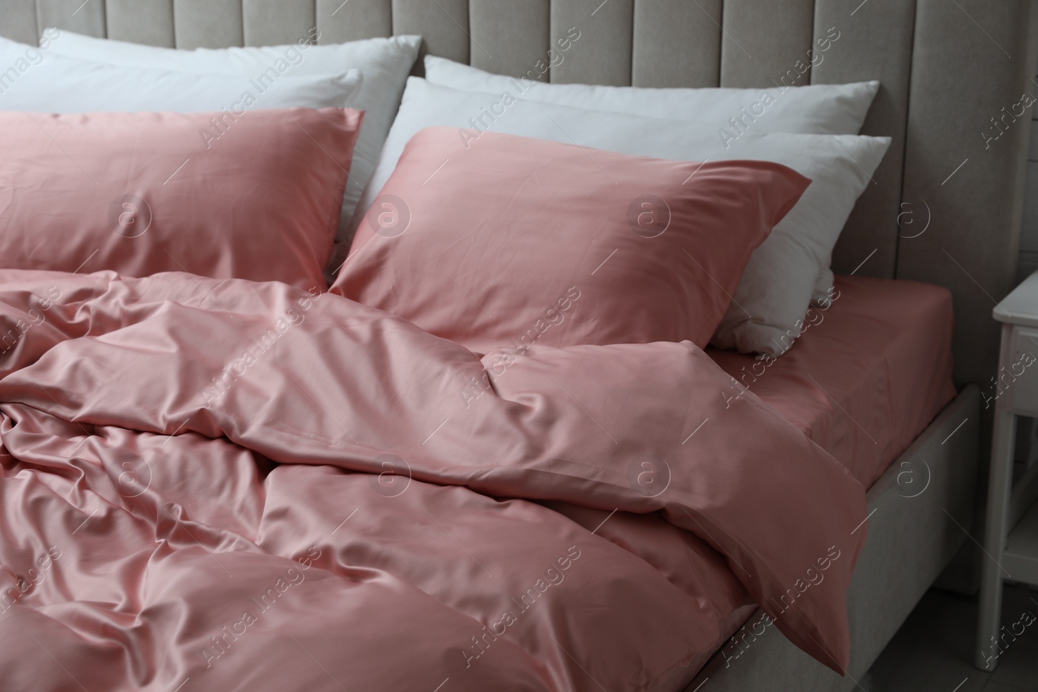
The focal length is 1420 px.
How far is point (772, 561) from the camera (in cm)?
148.5
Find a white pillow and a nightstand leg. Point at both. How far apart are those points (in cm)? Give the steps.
White pillow: pixel (678, 139), depth ≈ 204.1 cm
Nightstand leg: pixel (996, 537), depth ≈ 202.7 cm
Offset in the image plane ≈ 72.6 cm
Depth offset = 204.1 − 202.7 = 1.4 cm
Total distance = √(offset in the image plane² + depth offset²) = √(72.6² + 1.4²) = 72.6 cm
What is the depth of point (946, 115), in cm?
211.6
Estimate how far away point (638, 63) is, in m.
2.293
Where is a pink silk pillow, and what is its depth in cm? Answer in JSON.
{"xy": [560, 240], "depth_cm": 183.6}
